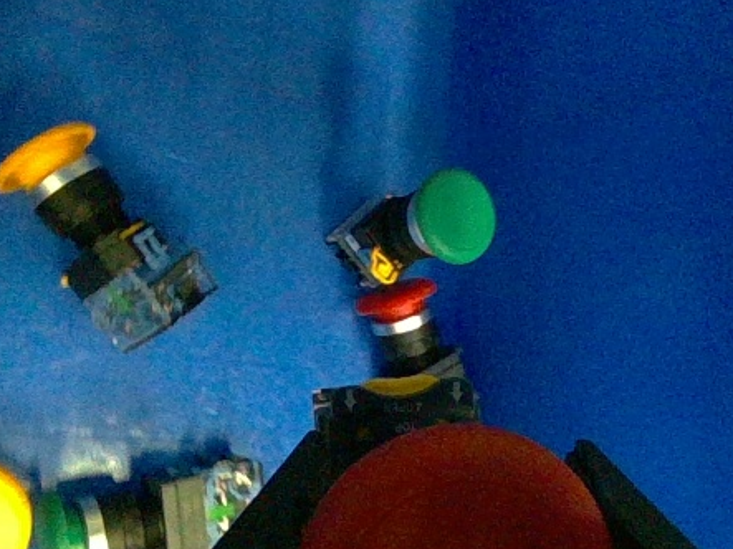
Is the point at (x=166, y=381) in excess of 10 centimeters from the lens? True or false?
True.
depth from camera for the point at (x=280, y=14)
[centimeters]
Approx. 31.7 centimeters.
Work out how far the point at (x=38, y=300) is from the camera's viewpoint. [centimeters]
Approx. 24.0 centimeters.
Measured from the camera, is the point at (x=230, y=544) farther than the point at (x=71, y=333)? True or false?
False.
Where along the depth axis is the point at (x=68, y=212), counting from the camera in centimeters?
Approx. 22.5 centimeters.
Tell me how far into the scene the point at (x=143, y=546) sits, measured from the camera. [centimeters]
Approx. 22.4 centimeters.
